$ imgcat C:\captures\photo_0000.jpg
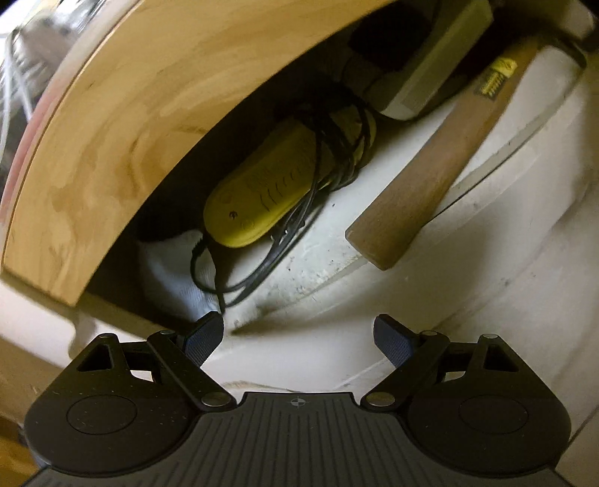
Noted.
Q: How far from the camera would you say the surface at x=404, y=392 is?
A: 6.2 centimetres
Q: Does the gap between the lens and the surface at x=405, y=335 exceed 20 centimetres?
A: no
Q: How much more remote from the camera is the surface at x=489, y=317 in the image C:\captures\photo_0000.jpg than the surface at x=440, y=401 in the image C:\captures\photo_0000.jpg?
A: 10.3 centimetres
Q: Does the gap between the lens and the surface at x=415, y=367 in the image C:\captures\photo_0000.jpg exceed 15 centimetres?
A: no
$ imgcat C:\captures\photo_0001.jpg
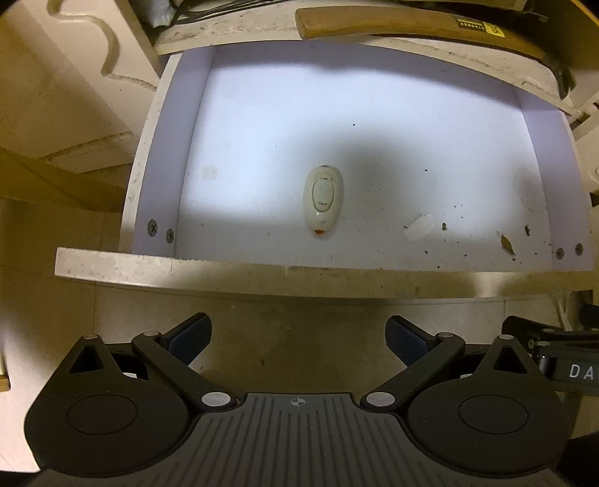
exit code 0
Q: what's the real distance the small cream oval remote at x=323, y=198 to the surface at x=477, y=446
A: 19.0 centimetres
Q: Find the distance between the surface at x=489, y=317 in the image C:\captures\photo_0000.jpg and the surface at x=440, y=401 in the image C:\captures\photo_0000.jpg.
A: 14.4 centimetres
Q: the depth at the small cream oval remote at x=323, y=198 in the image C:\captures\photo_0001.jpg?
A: 20.9 centimetres
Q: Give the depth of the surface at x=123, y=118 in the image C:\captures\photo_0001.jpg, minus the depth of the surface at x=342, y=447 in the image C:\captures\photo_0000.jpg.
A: 18.7 centimetres
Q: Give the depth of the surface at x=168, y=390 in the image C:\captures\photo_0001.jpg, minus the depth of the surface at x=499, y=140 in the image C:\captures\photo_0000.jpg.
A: -6.6 centimetres
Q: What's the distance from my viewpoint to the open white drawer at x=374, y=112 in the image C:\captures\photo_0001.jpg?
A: 24.5 centimetres
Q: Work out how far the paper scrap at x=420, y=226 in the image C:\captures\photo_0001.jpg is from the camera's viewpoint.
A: 22.7 centimetres
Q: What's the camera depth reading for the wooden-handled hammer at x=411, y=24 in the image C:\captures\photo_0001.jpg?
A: 14.6 centimetres
